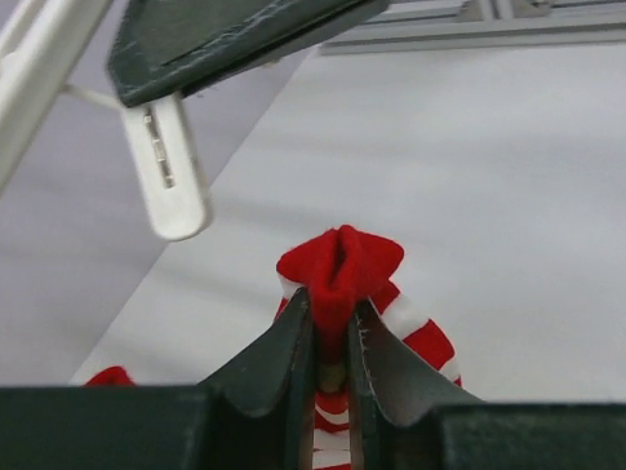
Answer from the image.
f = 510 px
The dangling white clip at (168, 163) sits 5.4 inches from the camera.
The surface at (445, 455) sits 1.4 inches from the camera.
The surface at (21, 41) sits 4.9 inches from the camera.
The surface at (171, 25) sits 5.3 inches from the camera.
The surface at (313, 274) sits 4.9 inches from the camera.
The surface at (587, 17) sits 21.9 inches from the camera.
